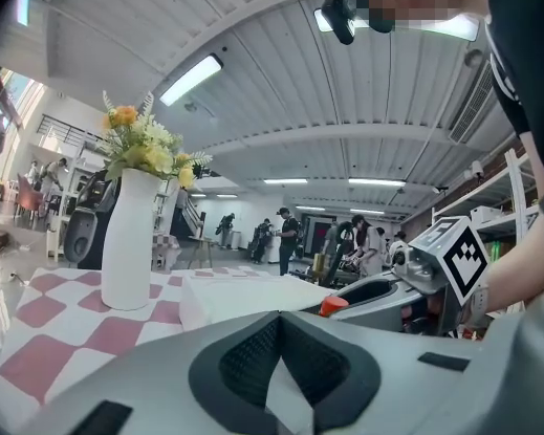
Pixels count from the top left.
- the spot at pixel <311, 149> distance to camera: 312.1 cm.
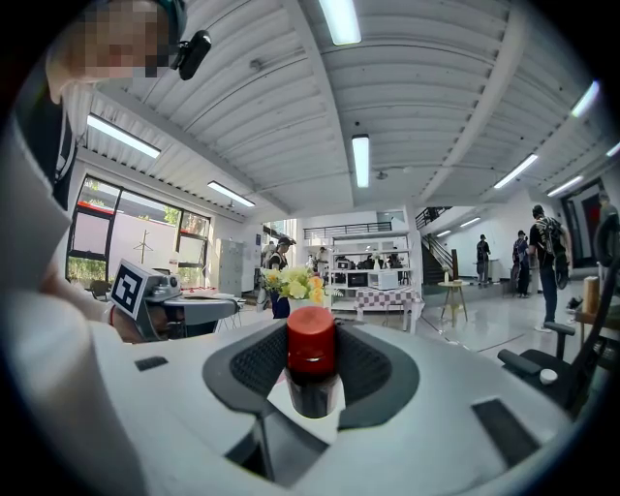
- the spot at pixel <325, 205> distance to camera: 415.9 cm.
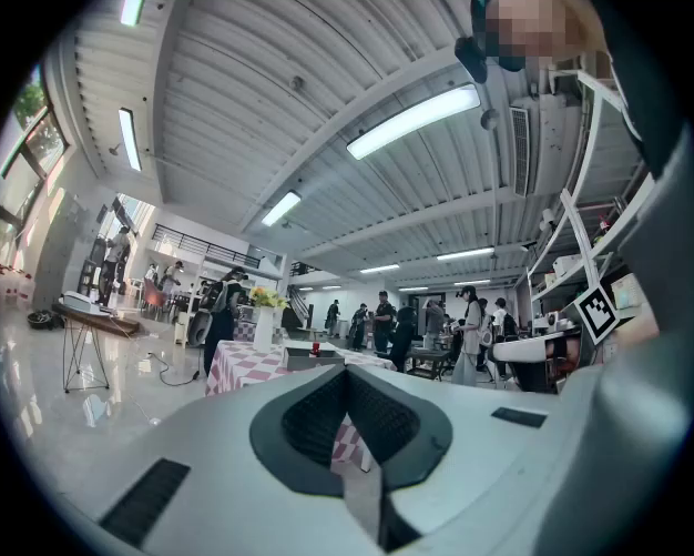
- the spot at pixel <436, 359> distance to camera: 186.3 cm.
